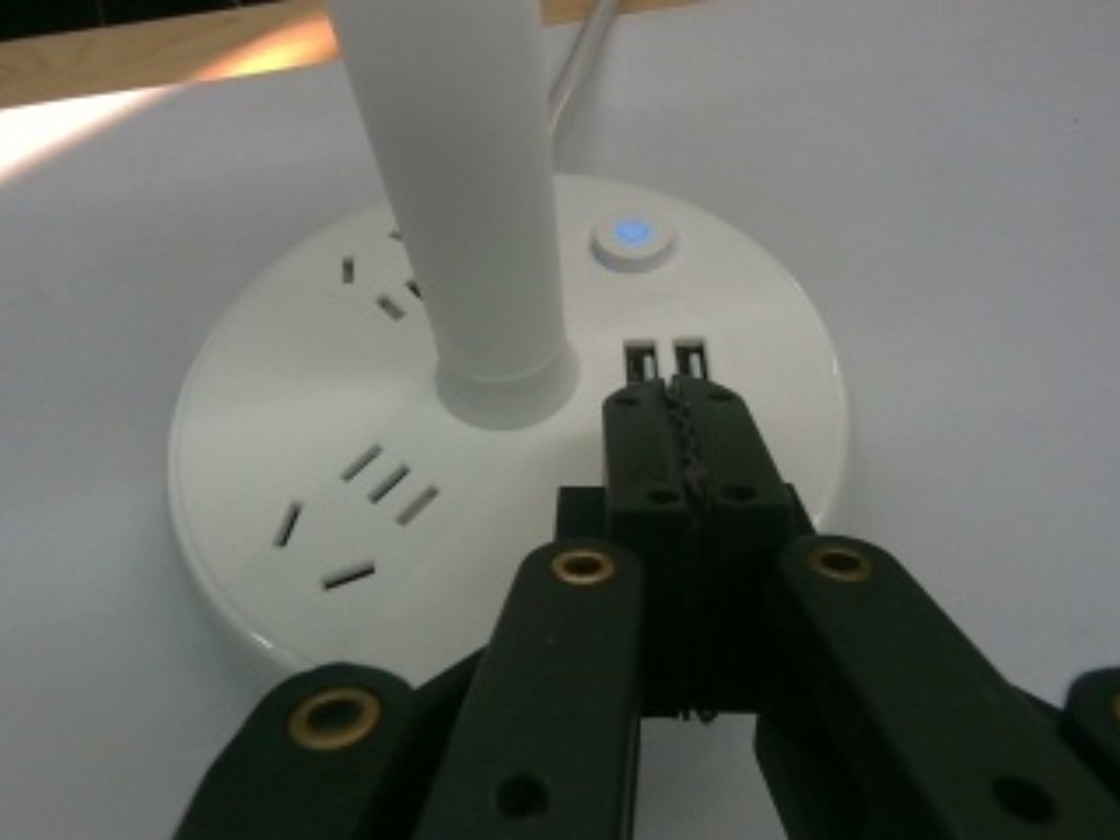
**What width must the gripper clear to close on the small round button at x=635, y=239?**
0.016 m.

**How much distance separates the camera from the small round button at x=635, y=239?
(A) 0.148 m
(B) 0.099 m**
A

